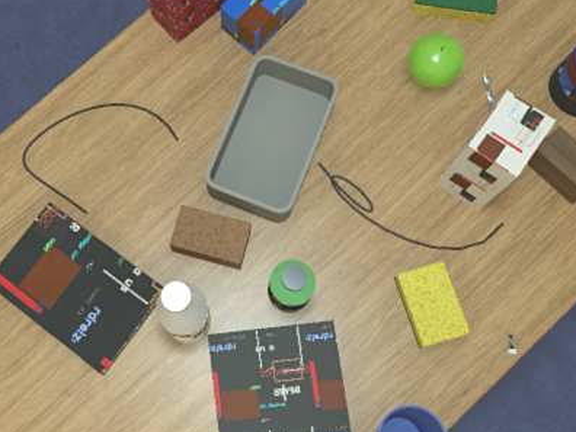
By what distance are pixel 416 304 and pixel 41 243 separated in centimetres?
49.8

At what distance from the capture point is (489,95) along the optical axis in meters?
1.172

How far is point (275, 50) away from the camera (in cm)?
118.0

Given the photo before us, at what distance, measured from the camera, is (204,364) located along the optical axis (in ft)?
3.513

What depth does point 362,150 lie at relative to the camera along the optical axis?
1.152m

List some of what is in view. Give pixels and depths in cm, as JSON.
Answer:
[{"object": "book", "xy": [76, 288], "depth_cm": 105.8}]

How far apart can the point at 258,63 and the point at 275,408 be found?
455 millimetres

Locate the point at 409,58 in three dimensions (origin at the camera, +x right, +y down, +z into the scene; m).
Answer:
(0.165, -0.216, 1.143)

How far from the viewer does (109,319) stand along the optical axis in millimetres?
1052

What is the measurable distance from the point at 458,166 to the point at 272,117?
26.4 cm

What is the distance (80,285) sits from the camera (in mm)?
1059

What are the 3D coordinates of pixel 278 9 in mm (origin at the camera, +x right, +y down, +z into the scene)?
(-13, -285, 1119)

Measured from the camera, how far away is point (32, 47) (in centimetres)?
212.8

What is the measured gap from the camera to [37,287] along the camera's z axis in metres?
1.055
